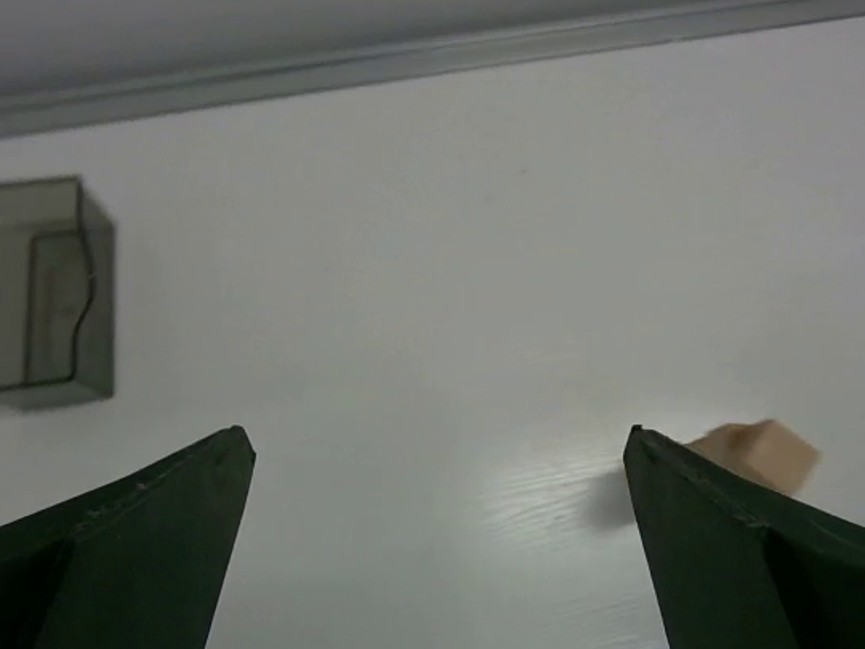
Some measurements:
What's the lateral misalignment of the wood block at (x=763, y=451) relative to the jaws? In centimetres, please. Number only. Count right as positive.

15.7

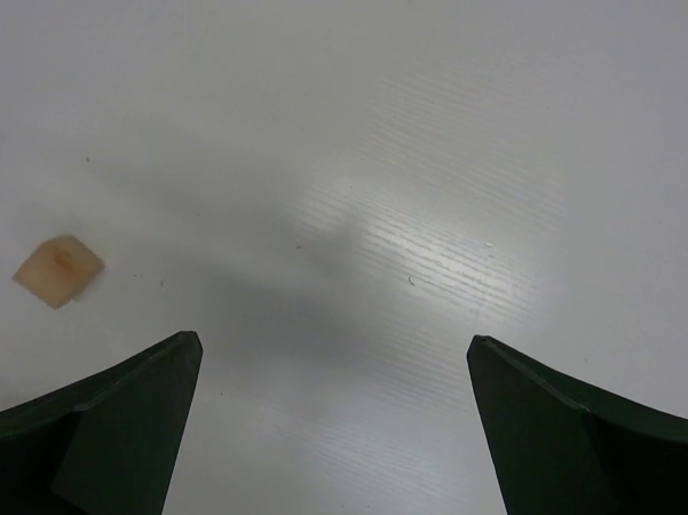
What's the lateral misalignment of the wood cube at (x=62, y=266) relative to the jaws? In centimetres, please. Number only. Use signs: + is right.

-15.9

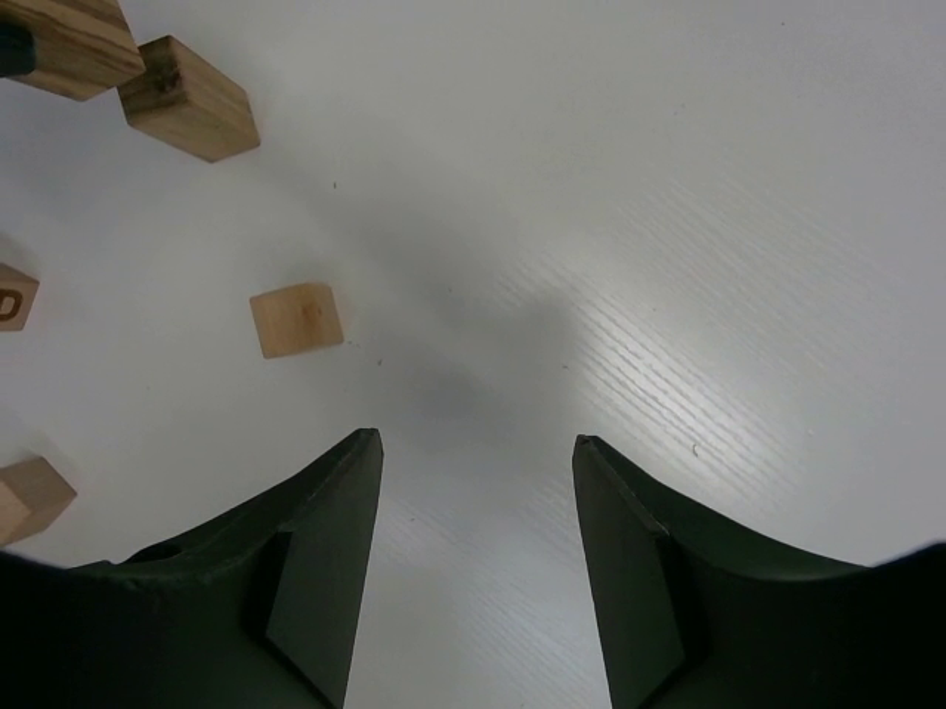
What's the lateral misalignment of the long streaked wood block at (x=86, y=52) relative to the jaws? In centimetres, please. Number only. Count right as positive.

-12.3

